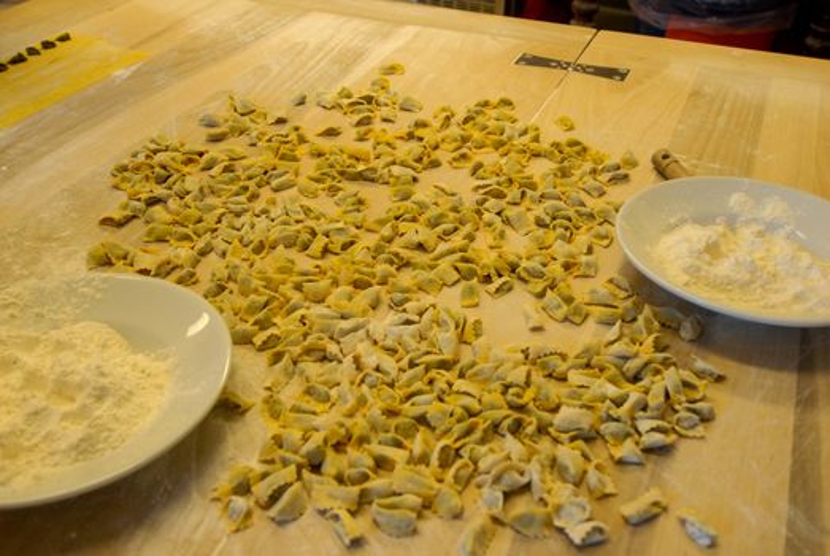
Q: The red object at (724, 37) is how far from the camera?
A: The distance from the camera to the red object at (724, 37) is 2.9 m.
